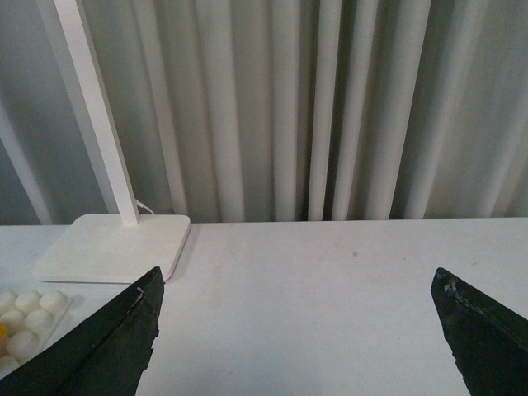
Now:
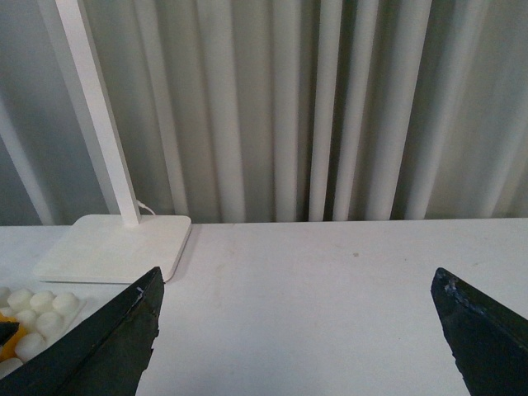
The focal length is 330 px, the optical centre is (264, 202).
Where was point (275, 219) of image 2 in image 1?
[274, 218]
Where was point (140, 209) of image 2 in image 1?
[139, 208]
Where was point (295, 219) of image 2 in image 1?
[295, 218]
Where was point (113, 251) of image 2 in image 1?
[112, 250]
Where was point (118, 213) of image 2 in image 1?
[117, 212]
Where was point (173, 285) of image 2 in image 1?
[172, 284]
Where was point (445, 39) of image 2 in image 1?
[444, 38]
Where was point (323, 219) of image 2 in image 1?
[323, 218]
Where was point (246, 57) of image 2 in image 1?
[245, 56]
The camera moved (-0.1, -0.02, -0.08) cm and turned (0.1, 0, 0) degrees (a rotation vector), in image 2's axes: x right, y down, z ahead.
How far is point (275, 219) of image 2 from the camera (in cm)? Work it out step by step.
In image 1: (274, 218)
Lens distortion: small
Corrected for the turn = (274, 218) rotated by (-0.1, 0, 0) degrees = (274, 219)
Disparity in x = 274 - 275 = -1 px, too small to triangulate
Estimated depth ≈ 67.1 cm
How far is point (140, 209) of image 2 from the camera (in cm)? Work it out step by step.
In image 1: (139, 208)
Lens distortion: small
Corrected for the turn = (139, 208) rotated by (-0.1, 0, 0) degrees = (139, 209)
Disparity in x = 139 - 140 = -1 px, too small to triangulate
Estimated depth ≈ 64.8 cm
